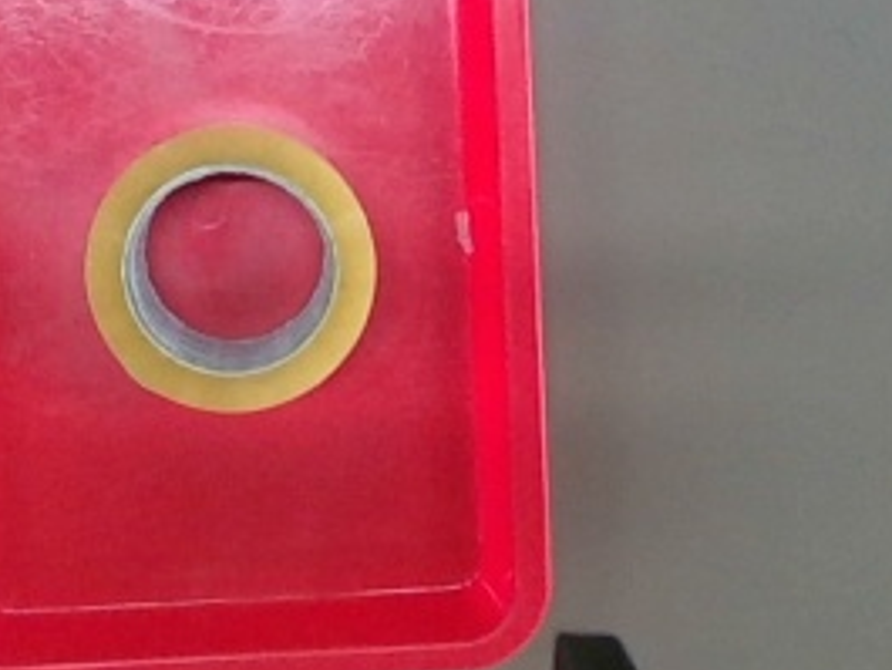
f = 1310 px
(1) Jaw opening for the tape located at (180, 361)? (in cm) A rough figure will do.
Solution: 11 centimetres
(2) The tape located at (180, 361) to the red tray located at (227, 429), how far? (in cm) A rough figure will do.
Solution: 6 centimetres
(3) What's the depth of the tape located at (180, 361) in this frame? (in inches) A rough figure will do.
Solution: 20 inches
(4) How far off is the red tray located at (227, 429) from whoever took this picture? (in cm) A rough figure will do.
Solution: 56 centimetres
